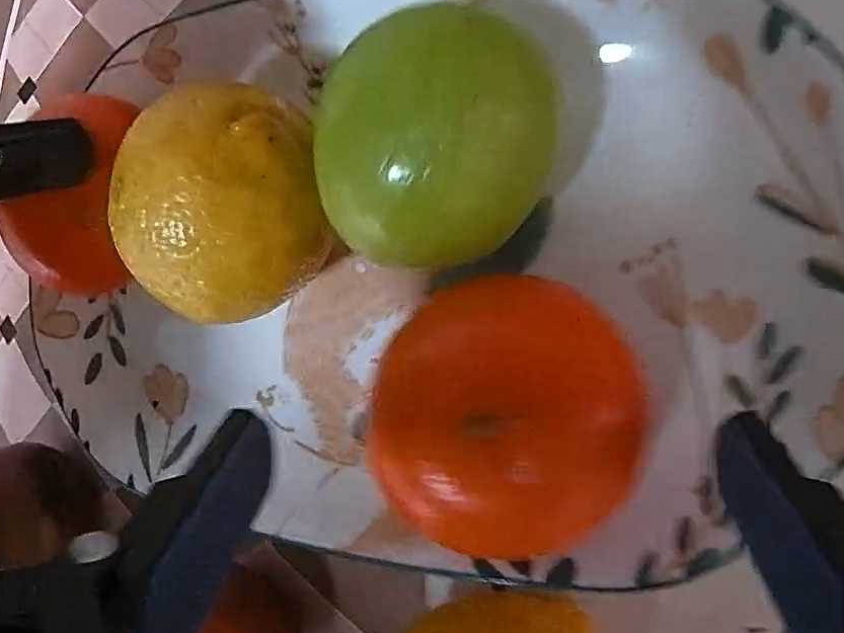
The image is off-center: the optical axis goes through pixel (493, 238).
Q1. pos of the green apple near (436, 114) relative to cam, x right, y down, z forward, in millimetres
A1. (-11, -25, 118)

